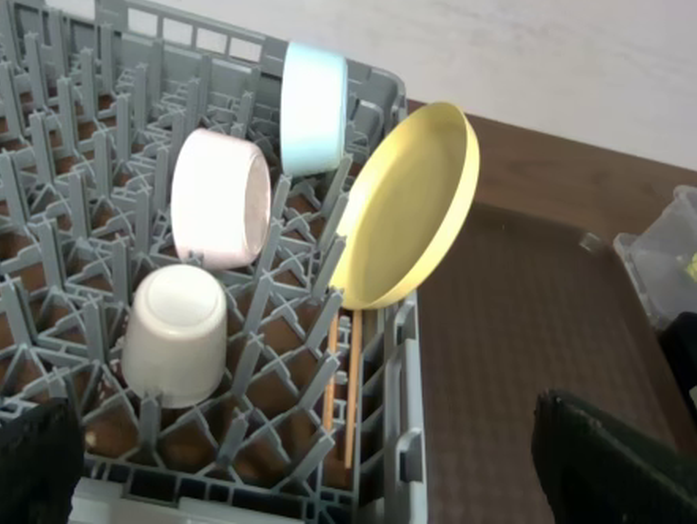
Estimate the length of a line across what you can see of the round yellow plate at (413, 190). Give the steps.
True size ≈ 17.5 cm
Edges: (355, 308), (456, 107)
Size in pixels = sqrt((456 - 355)^2 + (308 - 107)^2) = 225 px
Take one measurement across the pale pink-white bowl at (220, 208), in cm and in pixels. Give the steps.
True size ≈ 10.2 cm
Edges: (220, 135), (220, 268)
Size in pixels = 268 - 135 = 133 px
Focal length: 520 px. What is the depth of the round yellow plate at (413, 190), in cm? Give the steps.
Distance = focal length * true size / size in pixels = 520 * 17.5 / 225 = 40.4 cm
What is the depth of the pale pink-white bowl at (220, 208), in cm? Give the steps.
Distance = focal length * true size / size in pixels = 520 * 10.2 / 133 = 39.9 cm
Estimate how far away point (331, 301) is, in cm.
38.2
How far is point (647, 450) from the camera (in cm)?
6.9
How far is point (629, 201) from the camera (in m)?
0.72
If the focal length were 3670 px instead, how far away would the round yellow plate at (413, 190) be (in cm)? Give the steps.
Distance = focal length * true size / size in pixels = 3670 * 17.5 / 225 = 285.4 cm
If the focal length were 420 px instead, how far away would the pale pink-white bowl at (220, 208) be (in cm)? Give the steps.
Distance = focal length * true size / size in pixels = 420 * 10.2 / 133 = 32.2 cm
